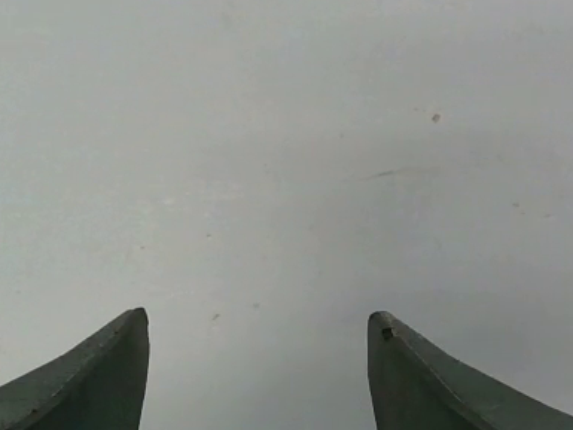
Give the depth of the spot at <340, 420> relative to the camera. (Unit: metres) 0.275 m
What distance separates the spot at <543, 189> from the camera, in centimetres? 28.8 cm
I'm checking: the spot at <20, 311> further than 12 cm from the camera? yes
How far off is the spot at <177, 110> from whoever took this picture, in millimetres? 295 mm
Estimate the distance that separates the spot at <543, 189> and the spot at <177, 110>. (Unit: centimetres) 18.4 cm
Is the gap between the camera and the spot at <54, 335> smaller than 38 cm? yes
